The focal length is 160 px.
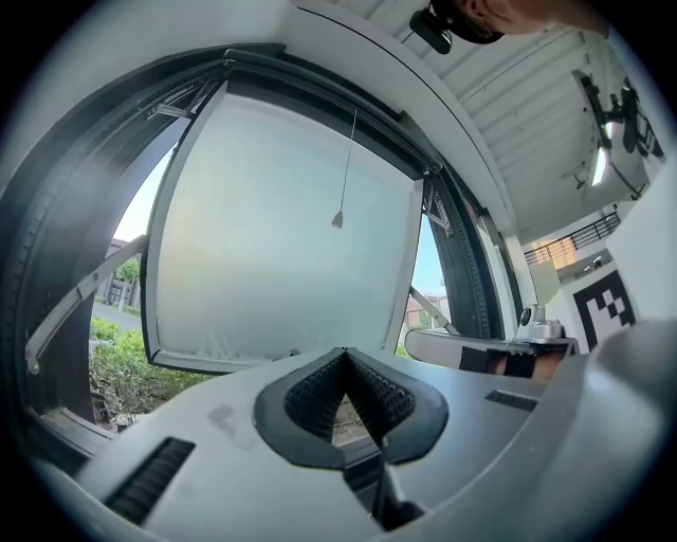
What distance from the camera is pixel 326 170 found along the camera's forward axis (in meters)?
0.432

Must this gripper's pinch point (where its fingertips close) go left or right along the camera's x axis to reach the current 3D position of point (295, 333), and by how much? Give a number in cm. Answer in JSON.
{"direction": "left", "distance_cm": 13.7}

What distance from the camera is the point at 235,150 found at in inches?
11.99

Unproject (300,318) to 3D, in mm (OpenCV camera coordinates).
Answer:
(-114, 133, 424)

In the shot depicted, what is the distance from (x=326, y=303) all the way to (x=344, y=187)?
358mm

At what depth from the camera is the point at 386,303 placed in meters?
0.576

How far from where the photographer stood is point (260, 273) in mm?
370

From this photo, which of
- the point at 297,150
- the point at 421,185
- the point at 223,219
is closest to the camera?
the point at 223,219

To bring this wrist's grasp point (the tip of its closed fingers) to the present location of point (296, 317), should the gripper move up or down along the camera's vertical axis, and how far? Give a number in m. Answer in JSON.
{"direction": "down", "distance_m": 0.075}

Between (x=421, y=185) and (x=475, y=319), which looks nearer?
(x=475, y=319)

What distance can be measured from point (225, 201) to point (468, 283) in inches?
27.03

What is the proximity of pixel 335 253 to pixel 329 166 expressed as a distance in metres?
0.268

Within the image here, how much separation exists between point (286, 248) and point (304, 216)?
100mm

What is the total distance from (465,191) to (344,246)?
1.752 metres

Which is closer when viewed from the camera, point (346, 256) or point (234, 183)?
point (234, 183)

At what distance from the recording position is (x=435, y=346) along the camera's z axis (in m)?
0.110

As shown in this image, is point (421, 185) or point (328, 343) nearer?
point (328, 343)

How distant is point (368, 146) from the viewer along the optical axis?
47.1 cm

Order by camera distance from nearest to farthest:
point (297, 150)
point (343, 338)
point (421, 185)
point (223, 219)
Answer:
point (223, 219) → point (297, 150) → point (343, 338) → point (421, 185)

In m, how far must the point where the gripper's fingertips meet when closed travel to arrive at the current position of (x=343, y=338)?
0.414

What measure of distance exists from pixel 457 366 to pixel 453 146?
1651 millimetres

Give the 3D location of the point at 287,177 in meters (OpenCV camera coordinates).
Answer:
(-0.147, -0.249, 0.380)

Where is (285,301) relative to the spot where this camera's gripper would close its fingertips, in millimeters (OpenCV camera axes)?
(-158, 28, 292)

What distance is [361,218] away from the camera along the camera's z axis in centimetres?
50.3

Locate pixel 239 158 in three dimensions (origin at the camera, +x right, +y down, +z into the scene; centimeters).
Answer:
(-25.9, -28.3, 31.4)

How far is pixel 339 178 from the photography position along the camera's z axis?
454 mm

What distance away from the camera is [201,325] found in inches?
11.70
